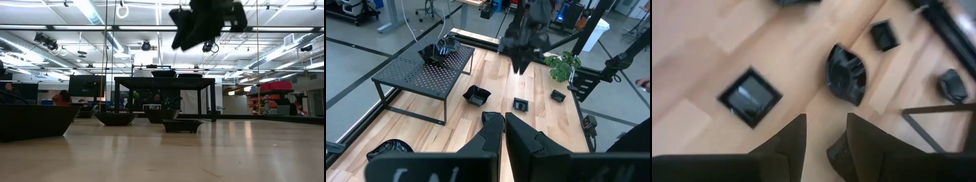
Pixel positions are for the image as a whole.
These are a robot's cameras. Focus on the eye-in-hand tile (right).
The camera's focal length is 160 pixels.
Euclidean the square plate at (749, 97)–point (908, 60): 360 mm
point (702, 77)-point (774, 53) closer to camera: point (702, 77)
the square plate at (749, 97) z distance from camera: 230 mm
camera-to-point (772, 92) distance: 245 mm
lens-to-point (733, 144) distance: 220 mm
